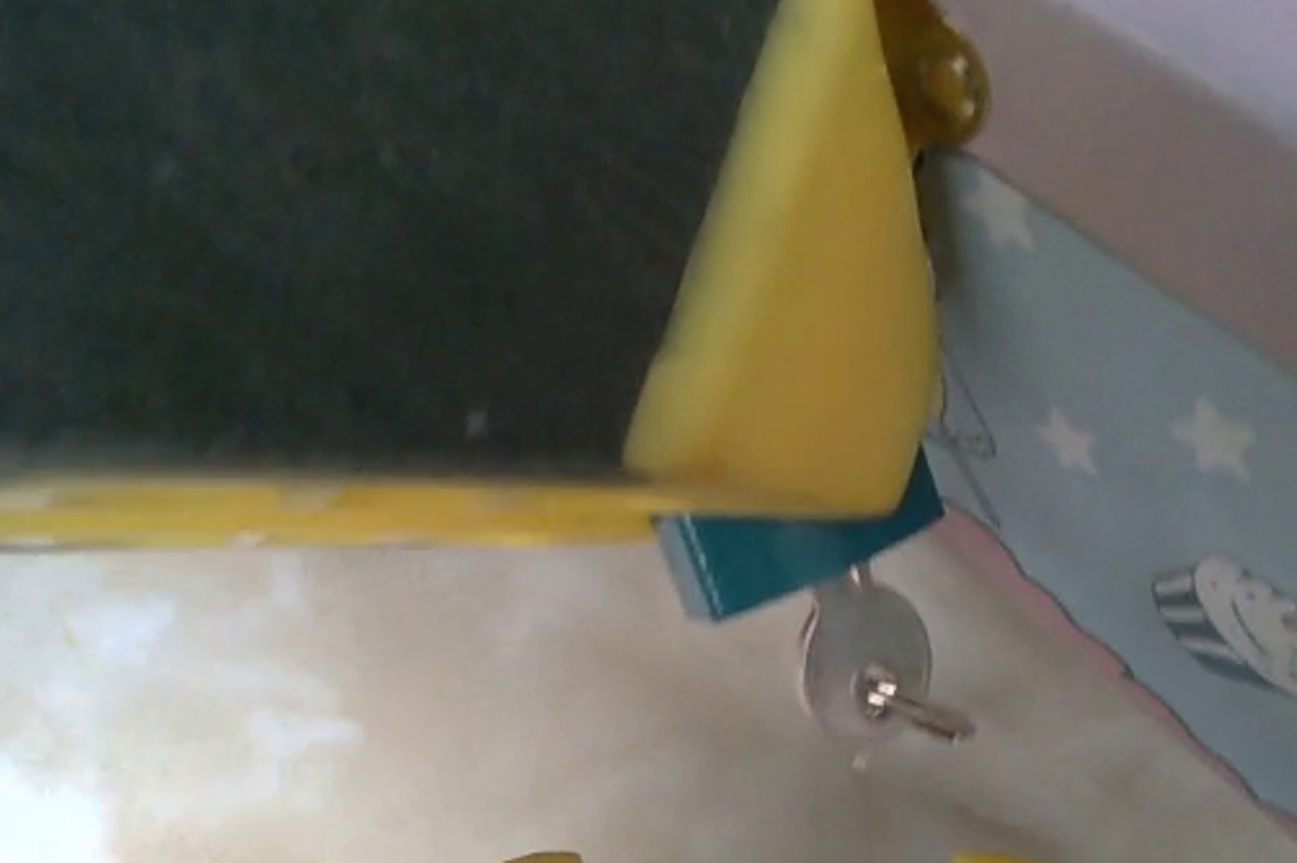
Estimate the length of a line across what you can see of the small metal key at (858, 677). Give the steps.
Actual size ~ 1.2 cm
Edges: (804, 704), (928, 644)
Apparent size = sqrt((928 - 804)**2 + (704 - 644)**2) = 138 px
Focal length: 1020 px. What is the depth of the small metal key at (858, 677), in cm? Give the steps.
Distance = focal length * actual size / apparent size = 1020 * 1.2 / 138 = 8.9 cm
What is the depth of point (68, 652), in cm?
14.0
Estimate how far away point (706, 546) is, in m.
0.077
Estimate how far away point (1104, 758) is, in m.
0.153
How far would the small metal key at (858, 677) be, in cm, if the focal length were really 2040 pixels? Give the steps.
Distance = focal length * actual size / apparent size = 2040 * 1.2 / 138 = 17.7 cm
